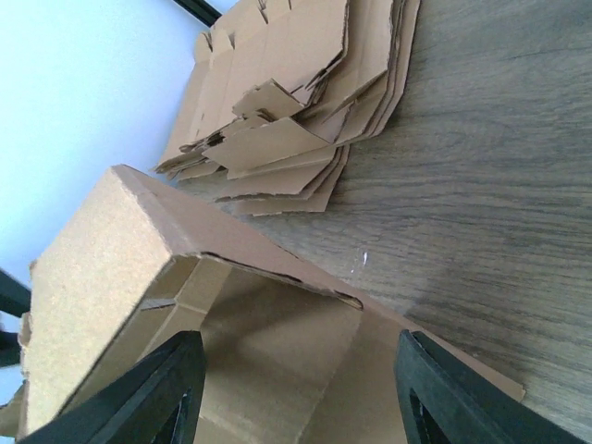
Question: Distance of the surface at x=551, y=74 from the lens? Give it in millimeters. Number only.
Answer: 260

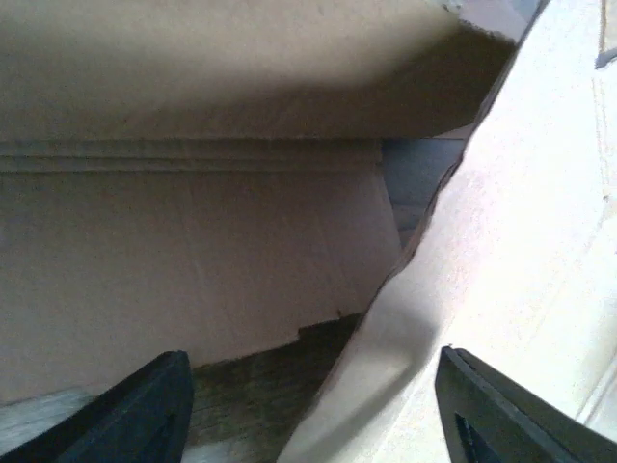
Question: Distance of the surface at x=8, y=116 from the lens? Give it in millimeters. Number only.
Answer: 77

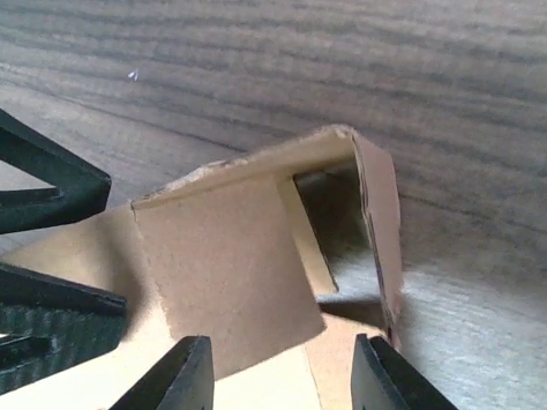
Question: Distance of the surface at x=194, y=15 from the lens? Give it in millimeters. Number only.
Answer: 214

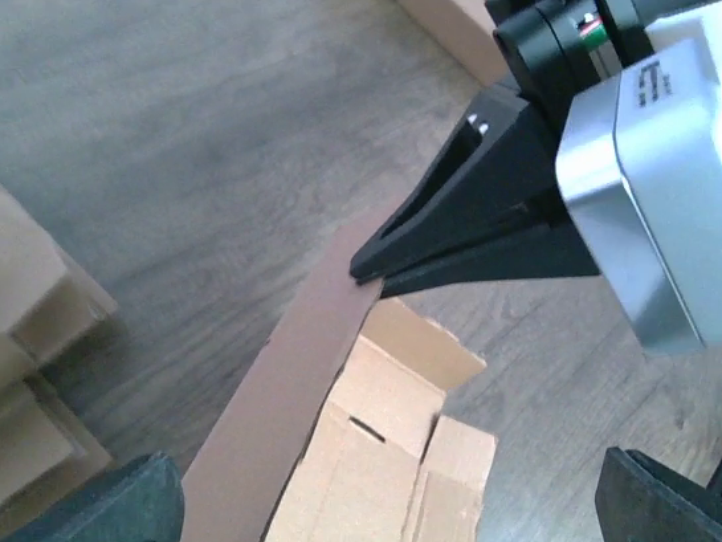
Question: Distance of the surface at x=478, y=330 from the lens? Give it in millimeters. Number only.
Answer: 417

